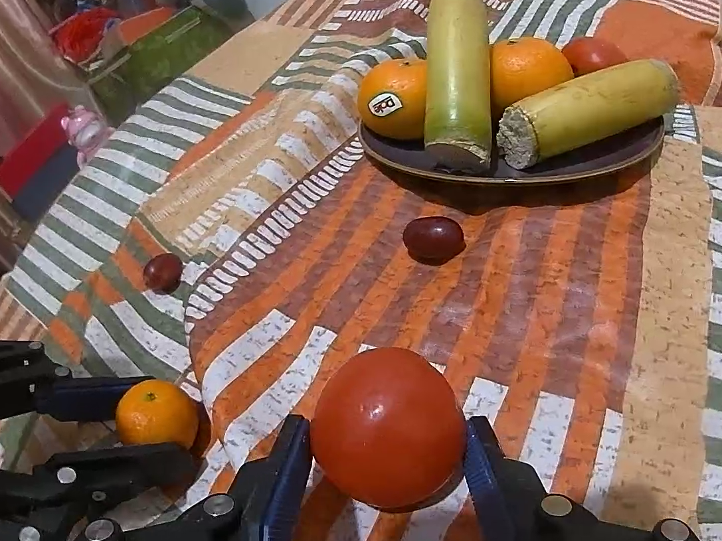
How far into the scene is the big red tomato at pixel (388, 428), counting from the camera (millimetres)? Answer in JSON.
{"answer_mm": 102}
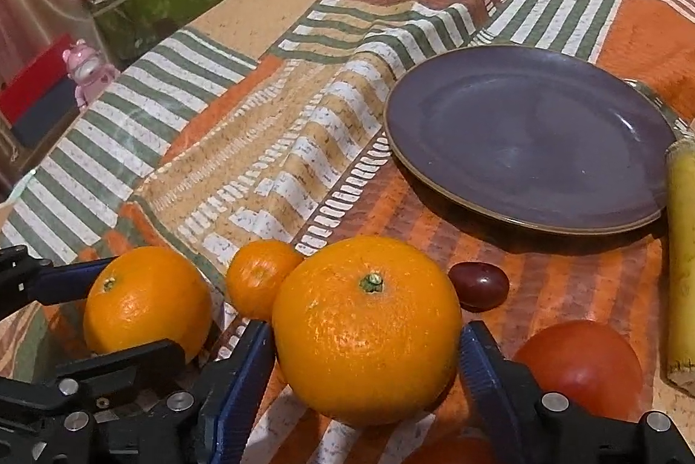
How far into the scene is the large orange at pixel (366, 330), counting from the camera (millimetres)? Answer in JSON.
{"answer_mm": 100}
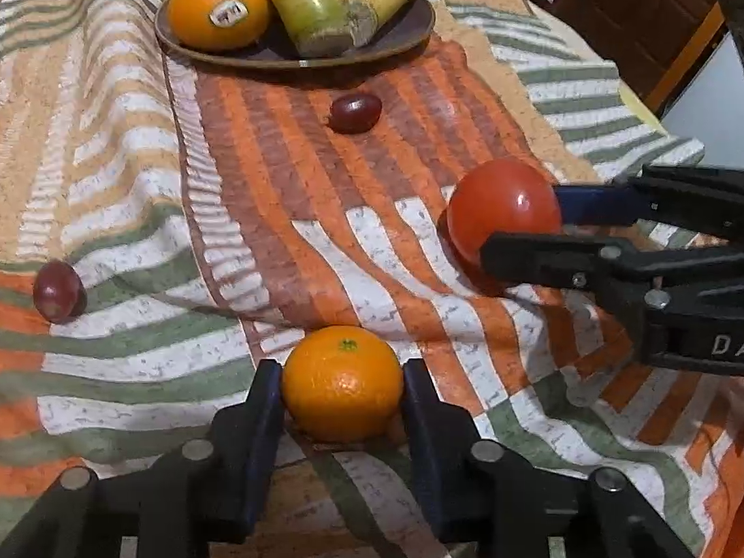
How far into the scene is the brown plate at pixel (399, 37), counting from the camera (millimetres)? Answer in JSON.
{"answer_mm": 229}
